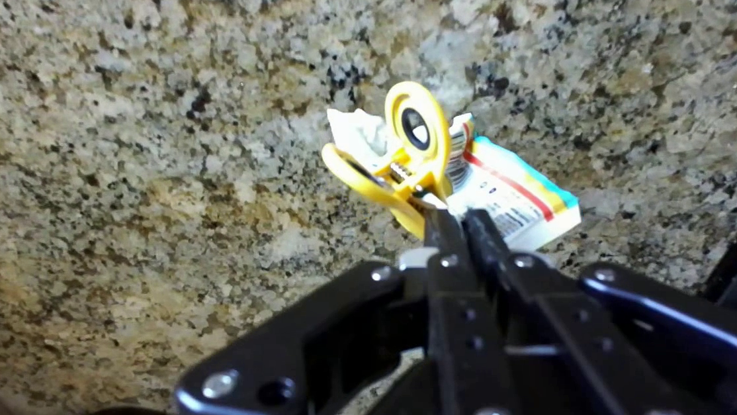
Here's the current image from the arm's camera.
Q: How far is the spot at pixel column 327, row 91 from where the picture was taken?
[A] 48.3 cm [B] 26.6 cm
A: B
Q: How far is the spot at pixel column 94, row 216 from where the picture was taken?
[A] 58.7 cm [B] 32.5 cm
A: B
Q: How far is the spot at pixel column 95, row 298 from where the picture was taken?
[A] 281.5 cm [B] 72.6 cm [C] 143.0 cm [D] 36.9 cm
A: D
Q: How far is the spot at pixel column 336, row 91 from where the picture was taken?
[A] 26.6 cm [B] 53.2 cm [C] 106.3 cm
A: A
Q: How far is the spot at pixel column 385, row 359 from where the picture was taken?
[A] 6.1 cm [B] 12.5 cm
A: B
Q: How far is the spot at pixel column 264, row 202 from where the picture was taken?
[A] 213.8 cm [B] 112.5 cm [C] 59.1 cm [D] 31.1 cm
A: D
